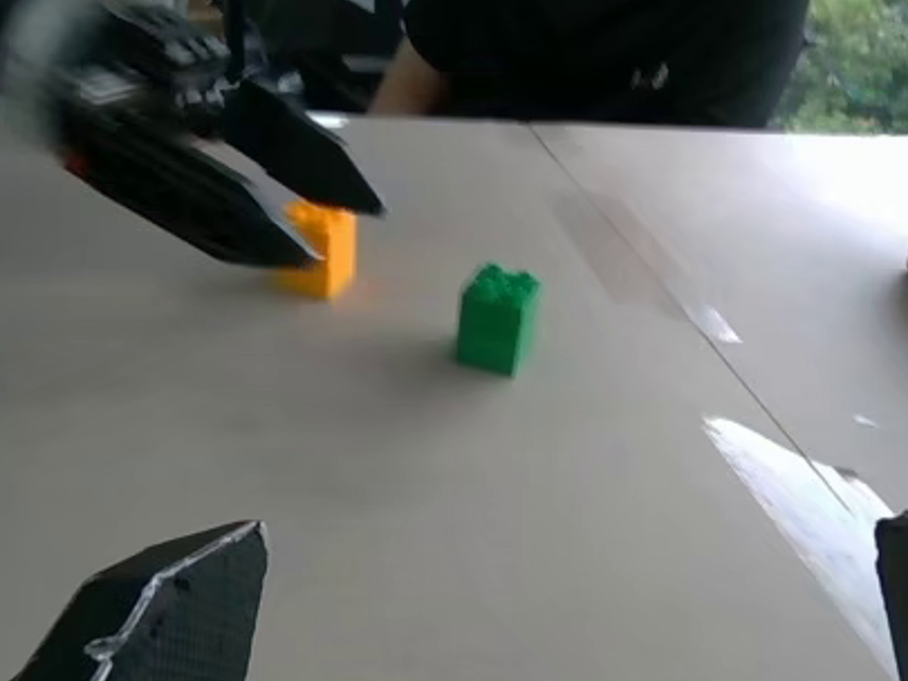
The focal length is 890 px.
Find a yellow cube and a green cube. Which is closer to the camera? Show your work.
Yellow cube: at (328, 229), depth ≈ 43.0 cm
Green cube: at (498, 301), depth ≈ 38.9 cm
Comparison: 38.9 < 43.0
Closer to the camera: green cube
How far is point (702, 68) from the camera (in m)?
0.86
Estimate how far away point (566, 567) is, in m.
0.31
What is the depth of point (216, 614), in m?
0.09
